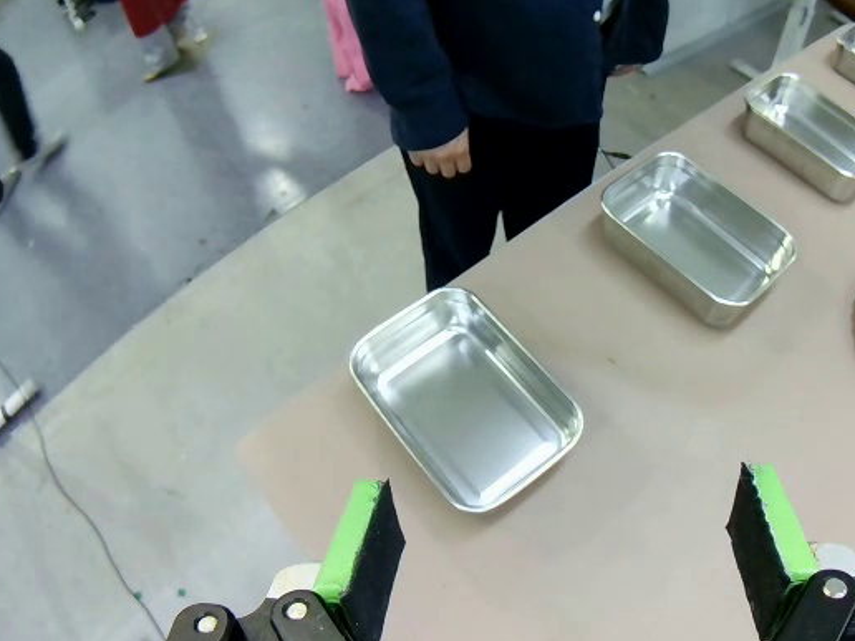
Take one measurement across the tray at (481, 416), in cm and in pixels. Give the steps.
Physical size ~ 12.8 cm
Edges: (404, 443), (523, 350)
Apparent size = sqrt((523 - 404)**2 + (443 - 350)**2) = 151 px
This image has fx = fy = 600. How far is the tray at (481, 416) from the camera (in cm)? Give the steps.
Depth = focal length * physical size / apparent size = 600 * 12.8 / 151 = 50.9 cm
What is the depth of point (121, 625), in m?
1.196
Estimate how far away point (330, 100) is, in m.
2.142
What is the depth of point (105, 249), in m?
1.812
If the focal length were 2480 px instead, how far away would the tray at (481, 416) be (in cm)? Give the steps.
Depth = focal length * physical size / apparent size = 2480 * 12.8 / 151 = 210.2 cm
